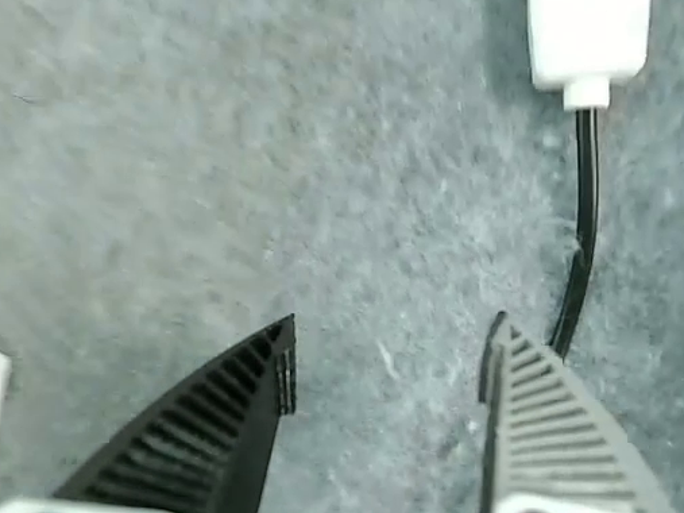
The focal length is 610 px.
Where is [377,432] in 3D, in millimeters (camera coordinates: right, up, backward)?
(12, -58, -203)

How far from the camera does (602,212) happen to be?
0.181m

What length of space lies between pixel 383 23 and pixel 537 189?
7.1 cm

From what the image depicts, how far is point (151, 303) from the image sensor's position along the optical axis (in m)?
0.222

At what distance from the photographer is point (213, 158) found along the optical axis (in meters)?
0.212

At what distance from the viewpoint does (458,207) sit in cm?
19.1

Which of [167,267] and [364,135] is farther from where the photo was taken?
[167,267]

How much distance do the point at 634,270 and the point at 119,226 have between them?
17.3 centimetres

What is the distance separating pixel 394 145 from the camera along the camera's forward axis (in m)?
0.195

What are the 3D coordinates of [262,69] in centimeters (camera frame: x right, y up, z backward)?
(-2.7, 6.3, -20.5)

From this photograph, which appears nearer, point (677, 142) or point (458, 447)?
point (677, 142)

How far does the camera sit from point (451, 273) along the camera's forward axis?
19.3 centimetres

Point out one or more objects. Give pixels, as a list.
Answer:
- cord (584, 213)

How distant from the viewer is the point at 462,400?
0.639 ft

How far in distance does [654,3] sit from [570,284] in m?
0.083

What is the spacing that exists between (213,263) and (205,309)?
1.7 centimetres

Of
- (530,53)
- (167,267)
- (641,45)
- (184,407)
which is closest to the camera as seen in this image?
(184,407)

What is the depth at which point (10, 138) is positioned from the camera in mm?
233
